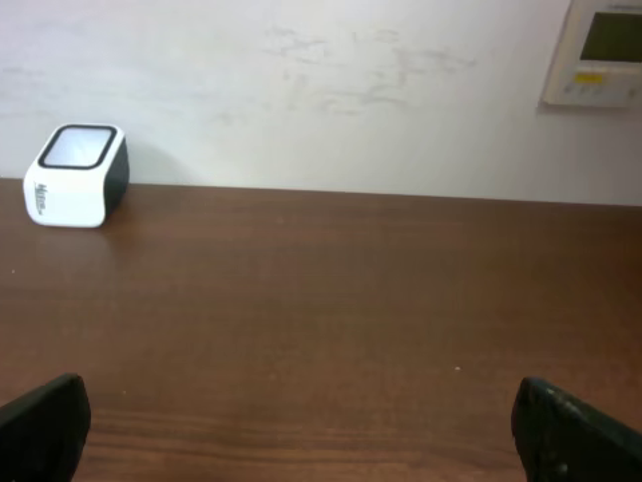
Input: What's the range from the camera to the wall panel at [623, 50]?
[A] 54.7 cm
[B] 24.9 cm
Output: [A] 54.7 cm
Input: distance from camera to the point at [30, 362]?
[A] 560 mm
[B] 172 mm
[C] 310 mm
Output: [C] 310 mm
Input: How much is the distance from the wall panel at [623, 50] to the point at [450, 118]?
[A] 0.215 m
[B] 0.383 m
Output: [A] 0.215 m
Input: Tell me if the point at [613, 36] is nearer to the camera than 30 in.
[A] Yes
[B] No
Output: [A] Yes
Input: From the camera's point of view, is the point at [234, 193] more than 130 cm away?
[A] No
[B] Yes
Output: [A] No
